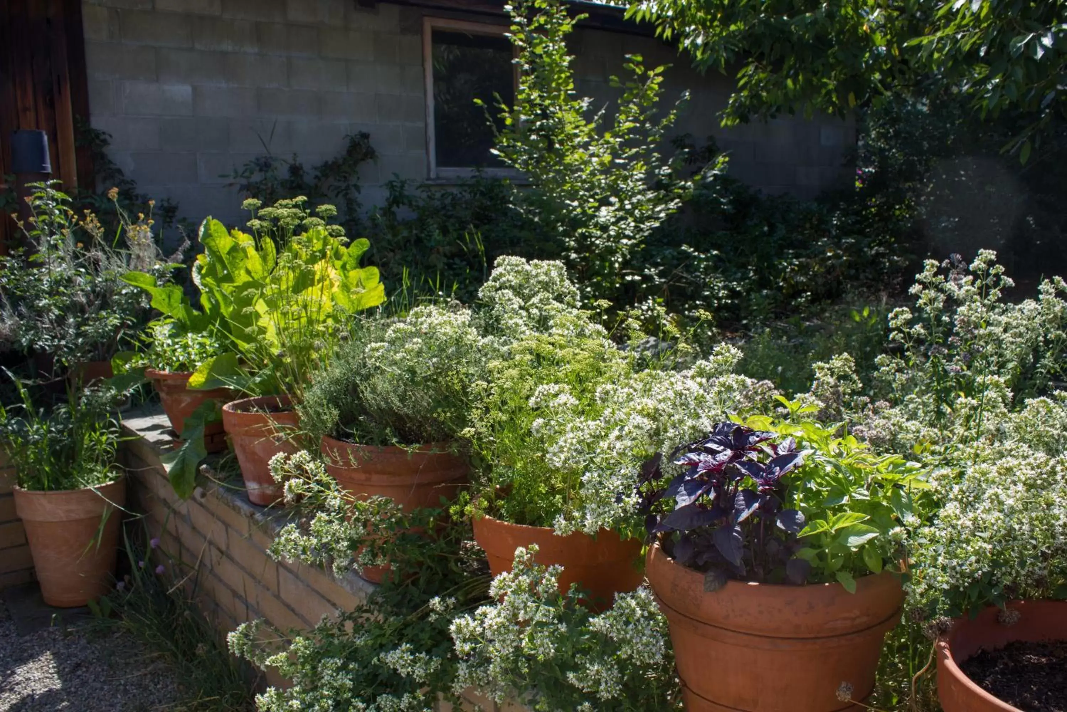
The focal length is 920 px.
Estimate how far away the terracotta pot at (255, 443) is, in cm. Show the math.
Edges: (235, 399), (272, 504)
True span ≈ 36.1 cm
Span in the image = √((272 − 235)² + (504 − 399)²) = 111 px
Depth = focal length × true span ÷ span in the image = 920 × 36.1 ÷ 111 = 299.2 cm
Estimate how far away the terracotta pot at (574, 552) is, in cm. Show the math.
Edges: (474, 539), (640, 558)
True span ≈ 37.9 cm
Span in the image = √((640 − 474)² + (558 − 539)²) = 167 px
Depth = focal length × true span ÷ span in the image = 920 × 37.9 ÷ 167 = 208.8 cm
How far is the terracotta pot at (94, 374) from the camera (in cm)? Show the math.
Edges: (69, 376), (111, 367)
True span ≈ 22.4 cm
Span in the image = √((111 − 69)² + (376 − 367)²) = 43 px
Depth = focal length × true span ÷ span in the image = 920 × 22.4 ÷ 43 = 479.3 cm
